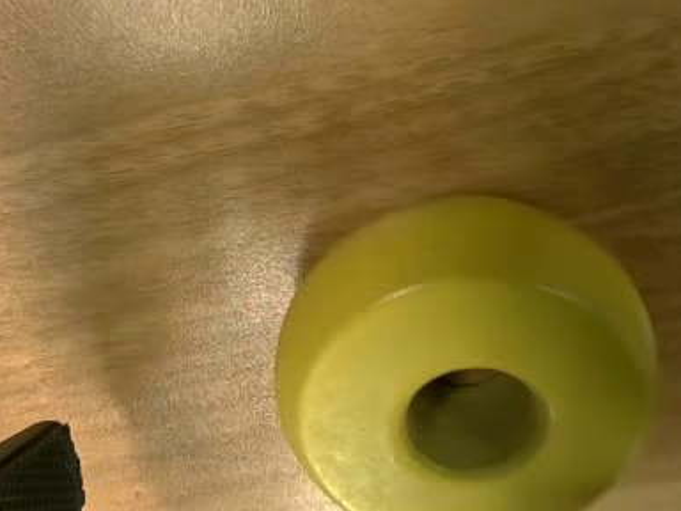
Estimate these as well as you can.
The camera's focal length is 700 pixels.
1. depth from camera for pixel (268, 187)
9.1 centimetres
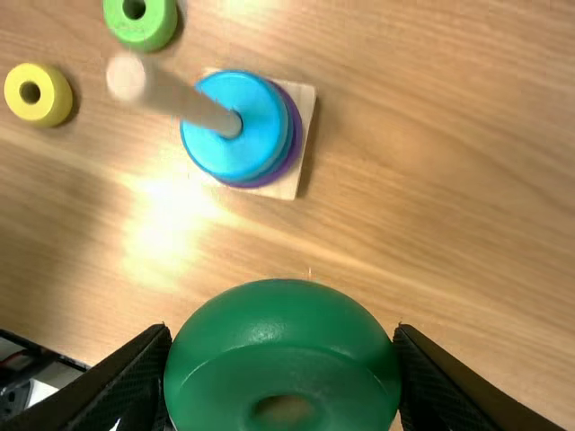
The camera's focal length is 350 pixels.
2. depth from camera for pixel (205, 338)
7.7 centimetres
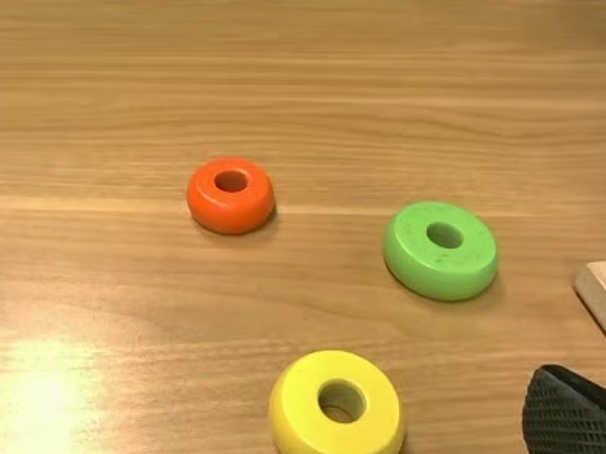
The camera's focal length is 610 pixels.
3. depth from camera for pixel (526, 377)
26.5 centimetres
